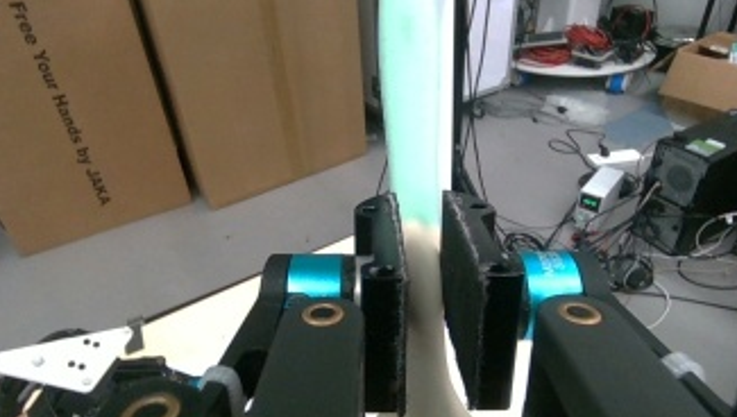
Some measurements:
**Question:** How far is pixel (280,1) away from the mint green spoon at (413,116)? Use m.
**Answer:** 1.77

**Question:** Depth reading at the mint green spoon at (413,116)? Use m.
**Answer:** 0.12

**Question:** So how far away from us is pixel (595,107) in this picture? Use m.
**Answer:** 2.53

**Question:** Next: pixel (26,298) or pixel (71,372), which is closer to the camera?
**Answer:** pixel (71,372)

